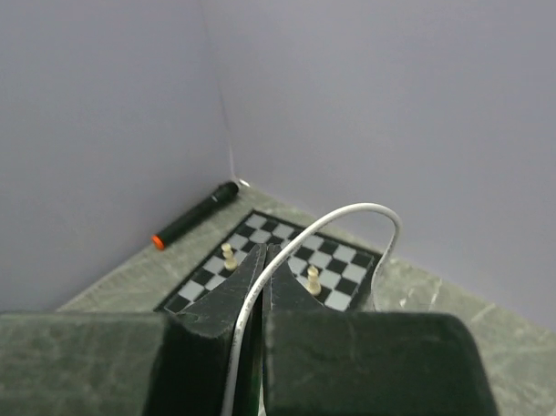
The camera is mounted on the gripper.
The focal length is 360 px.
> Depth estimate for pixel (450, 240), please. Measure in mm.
610
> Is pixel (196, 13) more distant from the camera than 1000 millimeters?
no
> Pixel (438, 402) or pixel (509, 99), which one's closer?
pixel (438, 402)
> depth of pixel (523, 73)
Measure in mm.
415
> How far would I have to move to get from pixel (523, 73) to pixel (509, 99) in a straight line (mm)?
34
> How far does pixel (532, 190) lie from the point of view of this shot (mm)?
476
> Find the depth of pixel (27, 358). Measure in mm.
32
